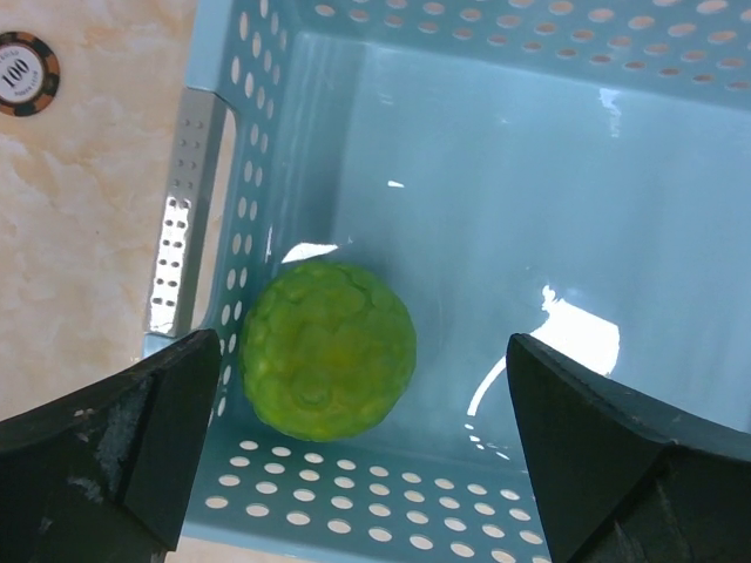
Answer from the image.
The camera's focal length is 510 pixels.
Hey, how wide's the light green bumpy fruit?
~0.067 meters

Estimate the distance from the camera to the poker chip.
~0.242 meters

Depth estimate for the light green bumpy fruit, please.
~0.186 meters

